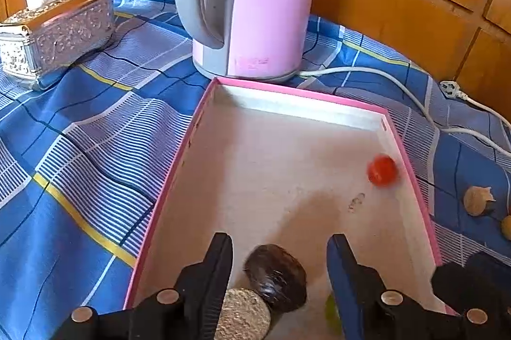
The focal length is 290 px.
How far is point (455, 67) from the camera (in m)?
0.434
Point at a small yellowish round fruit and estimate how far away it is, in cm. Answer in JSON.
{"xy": [510, 226], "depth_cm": 24.3}
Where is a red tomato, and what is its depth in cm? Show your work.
Position in the image: (382, 170)
Opposite edges: (371, 160), (393, 182)
Apparent span = √((393 − 371)² + (182 − 160)²) = 31 px
Actual span ≈ 2.8 cm
Depth = focal length × actual span / apparent span = 290 × 2.8 / 31 = 26.2 cm
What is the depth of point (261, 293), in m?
0.144
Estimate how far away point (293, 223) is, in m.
0.213
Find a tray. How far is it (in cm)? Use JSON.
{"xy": [271, 164], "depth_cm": 25.2}
